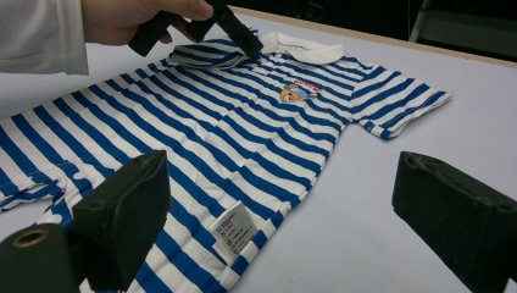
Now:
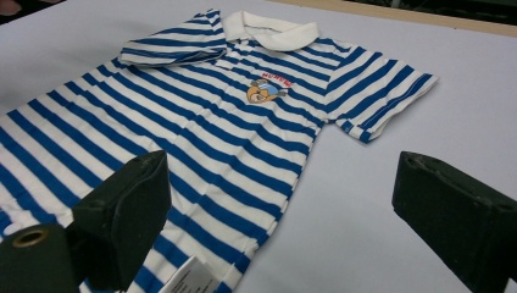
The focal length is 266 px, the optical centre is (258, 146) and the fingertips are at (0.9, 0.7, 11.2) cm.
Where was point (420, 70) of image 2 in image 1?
[435, 88]
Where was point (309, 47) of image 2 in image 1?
[335, 63]
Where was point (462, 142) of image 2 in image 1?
[473, 146]
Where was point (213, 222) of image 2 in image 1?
[251, 188]
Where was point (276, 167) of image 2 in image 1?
[306, 151]
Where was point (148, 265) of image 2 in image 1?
[193, 213]
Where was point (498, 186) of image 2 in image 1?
[499, 186]
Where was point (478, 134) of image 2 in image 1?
[487, 142]
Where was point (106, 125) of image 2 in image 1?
[157, 108]
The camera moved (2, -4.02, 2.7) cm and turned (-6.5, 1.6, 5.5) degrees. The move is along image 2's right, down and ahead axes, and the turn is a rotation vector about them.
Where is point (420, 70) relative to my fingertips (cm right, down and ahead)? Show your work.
Match in image 1: (435, 88)
Lens distortion: small
With the camera's turn undone = (435, 88) rotated by (6.5, -1.6, -5.5) degrees = (423, 40)
Disparity in y = 40 - 70 = -30 px
Pixels from centre = 40 - 146 = -106 px
Depth = (focal length * move down - pixels from centre * move ahead) / disparity = (266 * (-4.02) - (-106) * 2.7) / (-30) = (-1069.32 - (-286.2)) / (-30) = -783.12 / (-30) = 26.1 cm
Right of the camera: about 16.1 cm
Down from the camera: about -7.4 cm
From the fingertips = (right, down, depth) - fingertips = (16.1, -7.4, 26.1) - (0.9, 0.7, 11.2) = (15.2, -8.1, 14.9) cm
Would closing now pinch that exact spot? no
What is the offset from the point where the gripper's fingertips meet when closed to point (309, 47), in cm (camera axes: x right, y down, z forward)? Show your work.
Match in image 1: (335, 63)
Lens distortion: small
With the camera's turn undone = (335, 63) rotated by (6.5, -1.6, -5.5) degrees = (320, 22)
Disparity in y = 22 - 47 = -25 px
Pixels from centre = 22 - 146 = -124 px
Depth = (focal length * move down - pixels from centre * move ahead) / disparity = (266 * (-4.02) - (-124) * 2.7) / (-25) = (-1069.32 - (-334.8)) / (-25) = -734.52 / (-25) = 29.4 cm
Right of the camera = (x - centre x) * depth / focal length = (309 - 258) * 29.4 / 266 = 5.6 cm
Down from the camera = (y - centre y) * depth / focal length = (47 - 146) * 29.4 / 266 = -10.9 cm
From the fingertips = (right, down, depth) - fingertips = (5.6, -10.9, 29.4) - (0.9, 0.7, 11.2) = (4.7, -11.6, 18.2) cm
Would closing now pinch that exact spot? no
